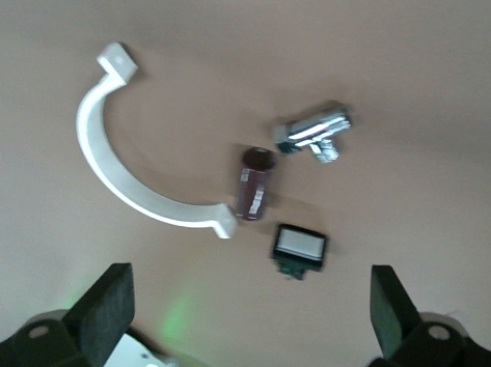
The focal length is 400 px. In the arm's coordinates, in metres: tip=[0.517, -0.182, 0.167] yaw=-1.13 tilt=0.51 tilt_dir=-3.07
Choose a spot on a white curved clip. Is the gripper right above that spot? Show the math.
White curved clip: at (118, 65)
Going straight down, the gripper lands at: (306, 98)
Gap right in the image ≈ -0.141 m
Gap up in the image ≈ 0.024 m
Image right, in the arm's axes = (cos(yaw), sin(yaw)) = (cos(-1.13), sin(-1.13)) = (0.427, -0.904)
Image up, in the arm's axes = (-sin(yaw), cos(yaw)) = (0.904, 0.427)
Move = gap right × image right + gap up × image up = -0.141 × (0.427, -0.904) + 0.024 × (0.904, 0.427) = (-0.039, 0.138) m
Goal = tip + move = (0.517, -0.182) + (-0.039, 0.138) = (0.478, -0.044) m
Distance to move = √((-0.039)² + 0.138²) = 0.143 m
Lined up (within 0.02 m)? 0.143 ≥ 0.02, so no
